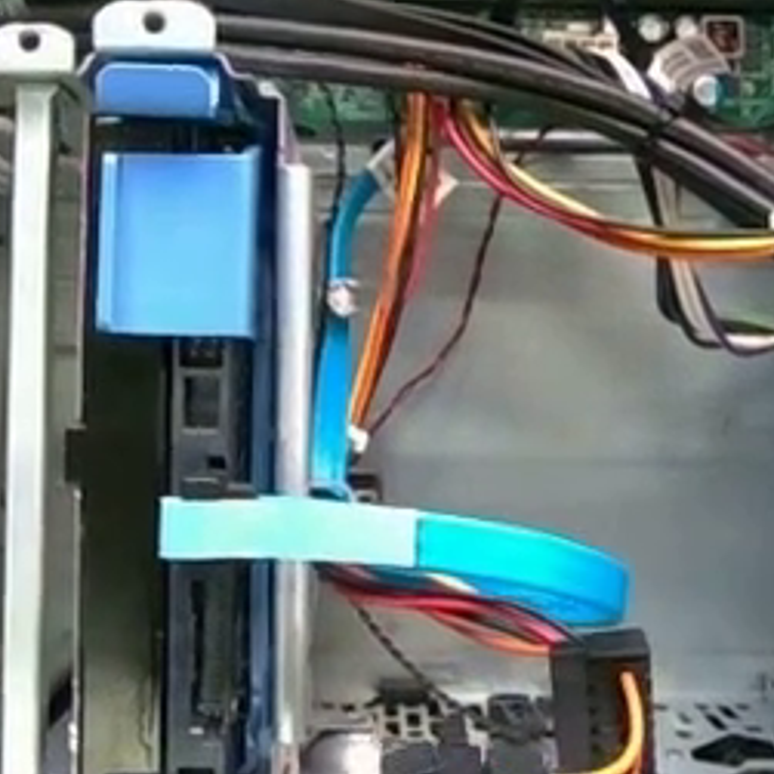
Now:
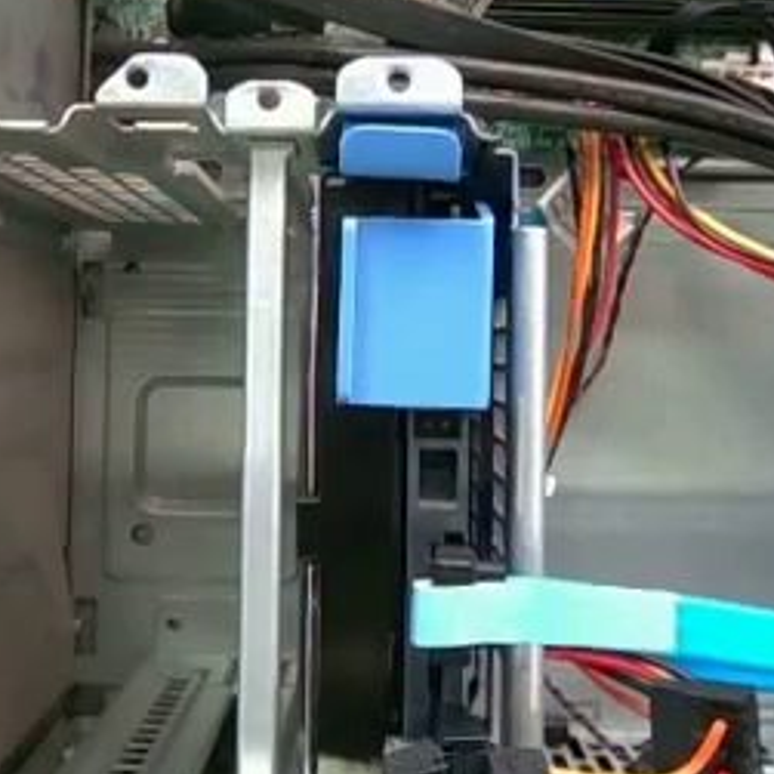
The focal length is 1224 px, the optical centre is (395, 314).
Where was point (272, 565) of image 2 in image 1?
[36, 490]
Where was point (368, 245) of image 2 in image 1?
[127, 178]
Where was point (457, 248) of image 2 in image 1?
[215, 181]
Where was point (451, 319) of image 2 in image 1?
[208, 249]
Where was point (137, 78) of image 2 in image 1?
out of view
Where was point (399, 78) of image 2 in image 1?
[154, 20]
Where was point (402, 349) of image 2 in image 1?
[160, 278]
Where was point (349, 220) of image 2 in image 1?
[110, 155]
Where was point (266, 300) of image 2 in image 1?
[30, 235]
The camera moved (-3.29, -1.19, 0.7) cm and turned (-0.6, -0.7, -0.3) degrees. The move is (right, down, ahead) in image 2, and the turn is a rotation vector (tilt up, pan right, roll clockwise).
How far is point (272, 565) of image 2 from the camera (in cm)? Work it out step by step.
Same point in image 1: (36, 490)
Lens distortion: small
Without the rotation = (36, 490) rotated by (0.6, 0.7, 0.3) degrees = (52, 475)
Shift in x = 52 - 272 = -220 px
Pixels from centre = 52 - 395 = -343 px
Depth = (focal length * move right - pixels from centre * move ahead) / shift = (1224 * (-3.29) - (-343) * 0.7) / (-220) = (-4026.96 - (-240.1)) / (-220) = -3786.86 / (-220) = 17.2 cm
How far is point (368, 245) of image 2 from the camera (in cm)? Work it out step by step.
Same point in image 1: (127, 178)
Lens distortion: small
Without the rotation = (127, 178) rotated by (0.6, 0.7, 0.3) degrees = (143, 164)
Shift in x = 143 - 368 = -225 px
Pixels from centre = 143 - 395 = -252 px
Depth = (focal length * move right - pixels from centre * move ahead) / shift = (1224 * (-3.29) - (-252) * 0.7) / (-225) = (-4026.96 - (-176.4)) / (-225) = -3850.56 / (-225) = 17.1 cm
